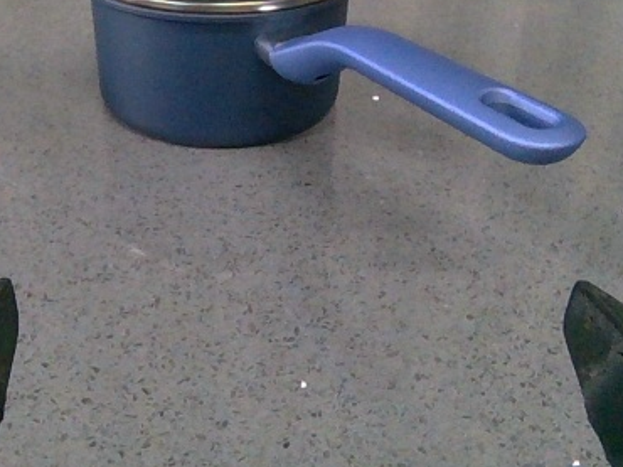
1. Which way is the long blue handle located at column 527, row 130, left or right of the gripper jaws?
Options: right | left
right
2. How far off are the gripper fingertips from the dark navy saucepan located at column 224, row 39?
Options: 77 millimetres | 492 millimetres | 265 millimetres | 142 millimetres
265 millimetres
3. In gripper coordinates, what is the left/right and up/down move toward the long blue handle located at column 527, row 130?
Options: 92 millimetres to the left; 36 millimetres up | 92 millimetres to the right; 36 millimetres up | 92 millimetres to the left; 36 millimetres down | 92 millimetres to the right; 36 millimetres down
92 millimetres to the right; 36 millimetres down
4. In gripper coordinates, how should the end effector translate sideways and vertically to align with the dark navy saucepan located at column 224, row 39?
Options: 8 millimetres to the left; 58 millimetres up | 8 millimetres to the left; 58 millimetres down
8 millimetres to the left; 58 millimetres down
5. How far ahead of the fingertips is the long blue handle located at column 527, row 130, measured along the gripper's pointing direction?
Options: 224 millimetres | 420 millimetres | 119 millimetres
119 millimetres
